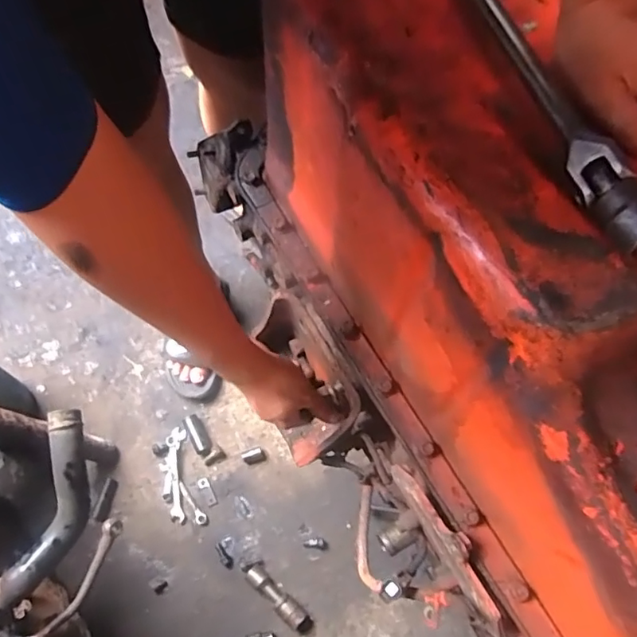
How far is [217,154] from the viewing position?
2.221 feet

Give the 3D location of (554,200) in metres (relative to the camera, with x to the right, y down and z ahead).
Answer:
(0.144, -0.071, 0.340)

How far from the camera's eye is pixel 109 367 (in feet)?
3.698

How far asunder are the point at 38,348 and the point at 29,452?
23.2 cm

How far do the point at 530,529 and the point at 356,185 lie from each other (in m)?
0.306

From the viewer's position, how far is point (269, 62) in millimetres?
493

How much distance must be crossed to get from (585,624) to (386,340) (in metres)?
0.283

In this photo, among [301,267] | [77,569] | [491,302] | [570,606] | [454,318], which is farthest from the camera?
[77,569]

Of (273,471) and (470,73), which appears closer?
(470,73)

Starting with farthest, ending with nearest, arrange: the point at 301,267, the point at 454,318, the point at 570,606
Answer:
1. the point at 301,267
2. the point at 570,606
3. the point at 454,318

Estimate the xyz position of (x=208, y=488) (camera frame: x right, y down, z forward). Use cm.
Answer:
(-22.2, 34.2, 101.9)

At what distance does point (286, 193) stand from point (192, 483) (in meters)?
0.669

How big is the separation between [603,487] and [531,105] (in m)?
0.252

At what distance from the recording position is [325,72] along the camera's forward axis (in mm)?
407

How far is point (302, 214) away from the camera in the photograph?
589mm

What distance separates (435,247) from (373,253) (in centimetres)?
10.1

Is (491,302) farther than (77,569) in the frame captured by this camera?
No

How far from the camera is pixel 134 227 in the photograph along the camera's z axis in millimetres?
364

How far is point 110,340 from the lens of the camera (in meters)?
1.158

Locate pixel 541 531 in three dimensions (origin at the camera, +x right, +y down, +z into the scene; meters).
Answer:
(0.170, 0.164, 0.397)

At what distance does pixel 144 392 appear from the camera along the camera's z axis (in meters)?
1.102

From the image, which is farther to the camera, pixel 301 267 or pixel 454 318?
pixel 301 267

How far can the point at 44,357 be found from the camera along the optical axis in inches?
45.05
